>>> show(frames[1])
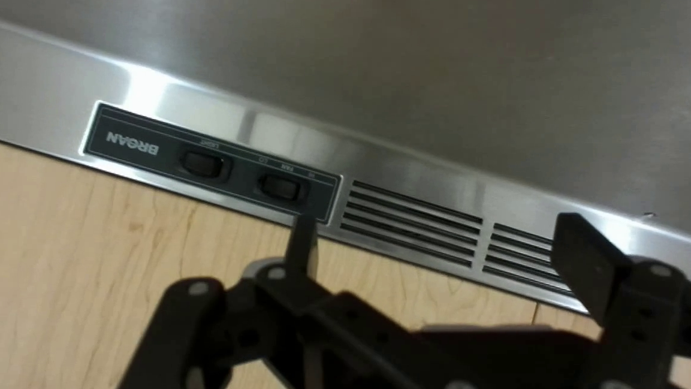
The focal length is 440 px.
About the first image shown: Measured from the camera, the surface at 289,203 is 0.25 meters away.
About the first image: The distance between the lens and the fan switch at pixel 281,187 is 0.25 meters.
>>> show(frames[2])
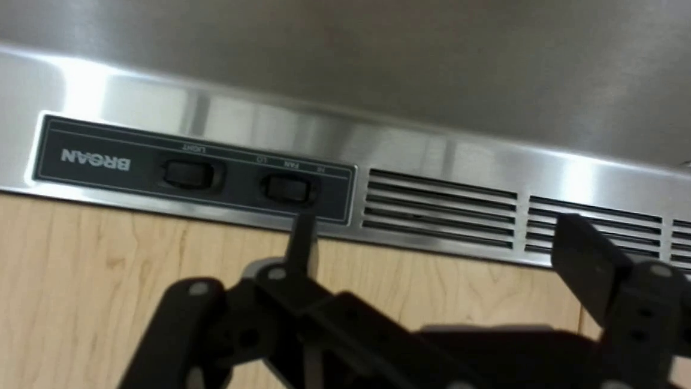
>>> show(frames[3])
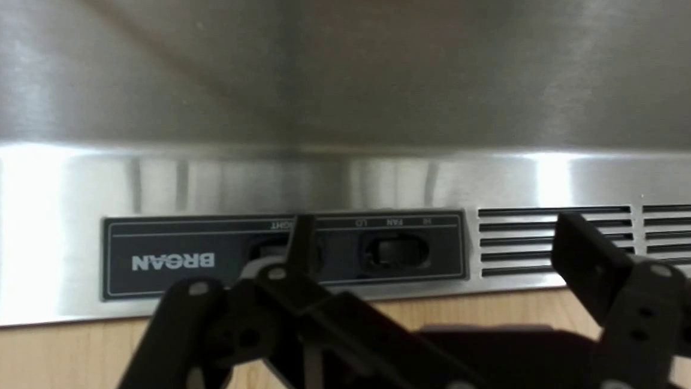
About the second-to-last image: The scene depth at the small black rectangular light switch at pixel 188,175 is 0.20 meters.
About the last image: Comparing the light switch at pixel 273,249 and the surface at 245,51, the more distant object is the light switch at pixel 273,249.
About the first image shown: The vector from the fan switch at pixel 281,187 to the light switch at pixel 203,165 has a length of 0.05 meters.
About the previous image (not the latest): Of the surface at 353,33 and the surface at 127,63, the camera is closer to the surface at 353,33.
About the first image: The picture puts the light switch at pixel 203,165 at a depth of 0.25 meters.
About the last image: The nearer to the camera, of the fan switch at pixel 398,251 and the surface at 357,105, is the surface at 357,105.
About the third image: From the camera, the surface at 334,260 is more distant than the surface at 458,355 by 0.09 meters.
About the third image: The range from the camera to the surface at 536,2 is 0.11 meters.
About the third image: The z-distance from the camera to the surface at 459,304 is 0.19 meters.
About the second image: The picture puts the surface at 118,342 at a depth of 0.20 meters.
